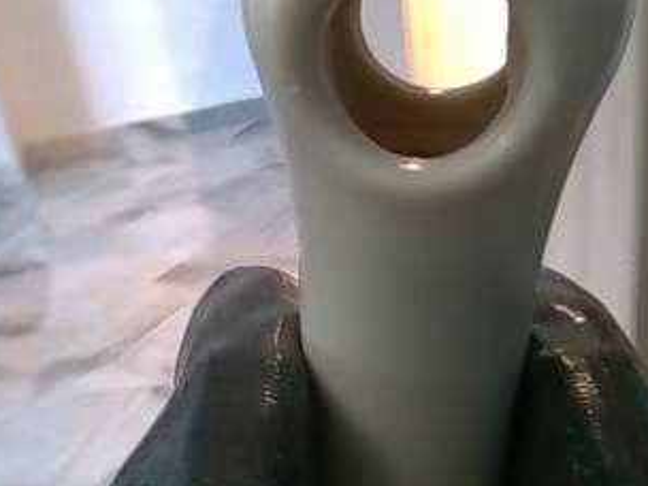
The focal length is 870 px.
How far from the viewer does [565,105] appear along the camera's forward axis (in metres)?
0.06

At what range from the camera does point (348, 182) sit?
2.55 inches

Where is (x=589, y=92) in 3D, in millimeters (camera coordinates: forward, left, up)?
(63, -19, 11)

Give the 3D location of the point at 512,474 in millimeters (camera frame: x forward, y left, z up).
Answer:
(80, -17, -21)

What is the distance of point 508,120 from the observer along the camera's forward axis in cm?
6.3

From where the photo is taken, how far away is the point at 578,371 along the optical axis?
73mm

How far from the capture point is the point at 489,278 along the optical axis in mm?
67

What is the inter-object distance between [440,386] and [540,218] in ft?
0.05

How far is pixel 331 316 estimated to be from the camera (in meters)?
0.07

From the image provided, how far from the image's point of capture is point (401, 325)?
68 millimetres

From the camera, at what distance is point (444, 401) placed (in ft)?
0.24

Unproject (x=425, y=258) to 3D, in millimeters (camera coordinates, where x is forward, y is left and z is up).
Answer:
(65, -8, -1)

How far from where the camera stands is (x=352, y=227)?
0.07m
